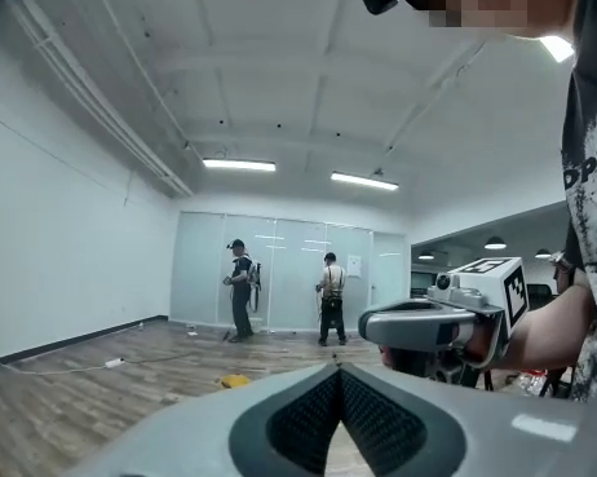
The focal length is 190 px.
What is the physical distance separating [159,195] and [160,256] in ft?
4.117

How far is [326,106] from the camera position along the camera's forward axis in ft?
9.395

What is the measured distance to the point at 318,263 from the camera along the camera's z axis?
4054mm

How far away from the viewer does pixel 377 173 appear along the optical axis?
3946mm

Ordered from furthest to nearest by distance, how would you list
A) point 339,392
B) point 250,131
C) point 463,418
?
point 250,131 → point 339,392 → point 463,418

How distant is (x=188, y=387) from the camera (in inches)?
54.56

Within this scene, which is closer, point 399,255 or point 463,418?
point 463,418

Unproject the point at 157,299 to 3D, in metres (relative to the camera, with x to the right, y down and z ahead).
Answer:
(-3.004, 1.142, 3.611)

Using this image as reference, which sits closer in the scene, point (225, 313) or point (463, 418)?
point (463, 418)

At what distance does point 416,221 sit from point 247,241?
4036 millimetres

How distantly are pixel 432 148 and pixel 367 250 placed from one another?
8.124 feet

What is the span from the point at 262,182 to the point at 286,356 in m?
3.622

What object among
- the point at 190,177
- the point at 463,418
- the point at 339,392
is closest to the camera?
the point at 463,418

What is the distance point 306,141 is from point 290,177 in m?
1.054

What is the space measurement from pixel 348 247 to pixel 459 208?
2.443 m

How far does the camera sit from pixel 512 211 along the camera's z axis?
187.0 centimetres

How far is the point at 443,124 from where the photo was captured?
2.421 metres

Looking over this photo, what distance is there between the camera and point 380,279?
4.066m

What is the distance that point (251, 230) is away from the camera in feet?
13.785

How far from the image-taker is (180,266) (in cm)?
398.3

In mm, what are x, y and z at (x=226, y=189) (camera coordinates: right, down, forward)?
(-1633, -1131, 4444)

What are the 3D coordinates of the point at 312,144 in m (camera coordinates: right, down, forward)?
(0.220, -1.840, 3.695)

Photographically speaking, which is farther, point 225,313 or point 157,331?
point 225,313
